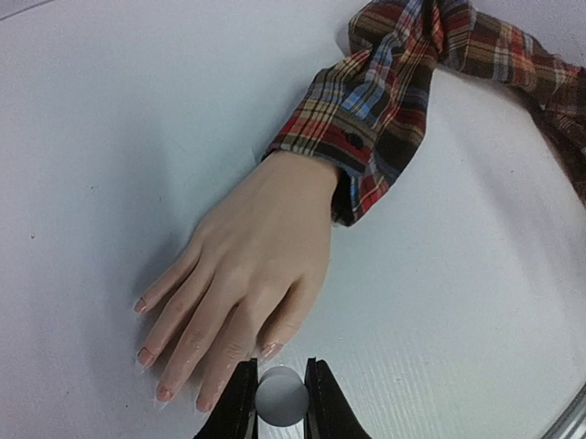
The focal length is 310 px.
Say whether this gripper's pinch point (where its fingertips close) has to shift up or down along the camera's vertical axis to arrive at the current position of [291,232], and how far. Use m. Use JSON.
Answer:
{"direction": "up", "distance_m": 0.040}

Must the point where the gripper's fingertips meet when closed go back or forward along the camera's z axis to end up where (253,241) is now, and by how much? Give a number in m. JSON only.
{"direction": "forward", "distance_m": 0.087}

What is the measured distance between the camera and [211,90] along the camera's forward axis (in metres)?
0.26

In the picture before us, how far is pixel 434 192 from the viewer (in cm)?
26.2

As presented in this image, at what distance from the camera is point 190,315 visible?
17.4 centimetres

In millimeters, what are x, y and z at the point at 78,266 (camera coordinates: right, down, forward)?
(-146, 38, 186)

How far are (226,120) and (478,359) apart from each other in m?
0.30

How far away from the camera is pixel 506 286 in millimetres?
238

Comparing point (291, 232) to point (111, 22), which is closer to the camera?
point (291, 232)

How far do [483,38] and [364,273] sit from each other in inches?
12.99

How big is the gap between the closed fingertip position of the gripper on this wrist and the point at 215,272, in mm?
94

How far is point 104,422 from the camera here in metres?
0.15

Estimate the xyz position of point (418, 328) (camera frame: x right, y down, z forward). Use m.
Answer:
(0.102, 0.088, 0.211)

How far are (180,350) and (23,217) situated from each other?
17.0cm

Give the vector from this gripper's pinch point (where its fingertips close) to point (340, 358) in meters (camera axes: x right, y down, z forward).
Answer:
(0.038, 0.047, 0.101)

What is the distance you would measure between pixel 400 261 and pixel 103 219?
0.23 m

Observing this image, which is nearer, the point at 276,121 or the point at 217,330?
the point at 217,330

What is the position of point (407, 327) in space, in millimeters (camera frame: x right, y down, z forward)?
(92, 86, 210)

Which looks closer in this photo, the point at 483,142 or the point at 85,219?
the point at 85,219

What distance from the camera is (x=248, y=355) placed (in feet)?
0.56

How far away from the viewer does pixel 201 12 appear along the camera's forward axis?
1.019ft

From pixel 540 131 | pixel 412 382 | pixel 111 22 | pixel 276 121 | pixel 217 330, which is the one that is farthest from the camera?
pixel 540 131

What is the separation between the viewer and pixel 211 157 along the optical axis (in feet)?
0.78

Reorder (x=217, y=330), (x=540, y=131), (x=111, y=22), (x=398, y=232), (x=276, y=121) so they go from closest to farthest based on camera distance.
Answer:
(x=217, y=330) → (x=398, y=232) → (x=276, y=121) → (x=111, y=22) → (x=540, y=131)

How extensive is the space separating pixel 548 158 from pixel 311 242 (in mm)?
395

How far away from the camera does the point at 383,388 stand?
19.0cm

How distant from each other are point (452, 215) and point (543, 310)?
0.508ft
